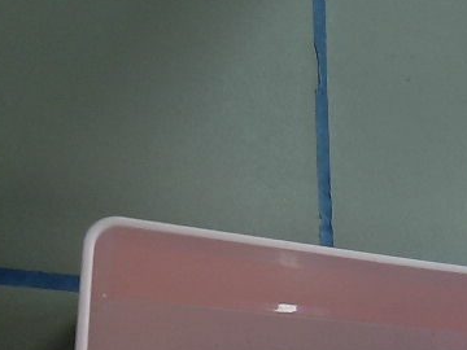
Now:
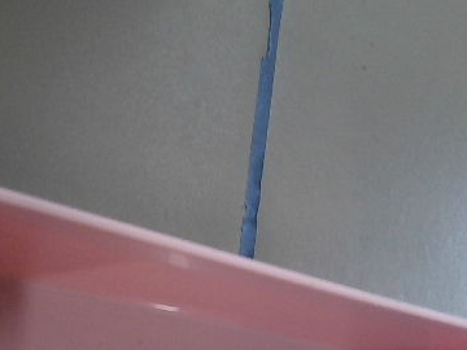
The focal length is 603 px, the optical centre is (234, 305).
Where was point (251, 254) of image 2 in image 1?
hidden
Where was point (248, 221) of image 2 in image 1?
[324, 228]
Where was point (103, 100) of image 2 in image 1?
[191, 151]
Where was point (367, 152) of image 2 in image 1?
[425, 151]
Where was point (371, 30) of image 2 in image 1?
[410, 47]
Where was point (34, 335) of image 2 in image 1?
[164, 343]
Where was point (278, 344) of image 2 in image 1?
[369, 329]
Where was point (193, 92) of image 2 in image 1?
[263, 131]
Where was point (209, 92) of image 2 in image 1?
[276, 128]
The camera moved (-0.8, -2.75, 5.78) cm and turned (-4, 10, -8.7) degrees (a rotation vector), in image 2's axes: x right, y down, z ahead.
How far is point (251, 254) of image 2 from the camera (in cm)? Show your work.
In image 1: hidden, so can't triangulate
Depth ~ 35.6 cm
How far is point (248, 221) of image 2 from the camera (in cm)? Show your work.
In image 1: (324, 228)
Lens distortion: small
With the camera's turn undone = (324, 228) rotated by (4, -10, 8.7) degrees = (233, 193)
Parallax in y = 193 - 221 = -28 px
Pixels from centre = 193 - 305 = -112 px
Depth = (focal length * move down - pixels from centre * move ahead) / parallax = (603 * (-2.75) - (-112) * 5.78) / (-28) = (-1658.25 - (-647.36)) / (-28) = -1010.89 / (-28) = 36.1 cm
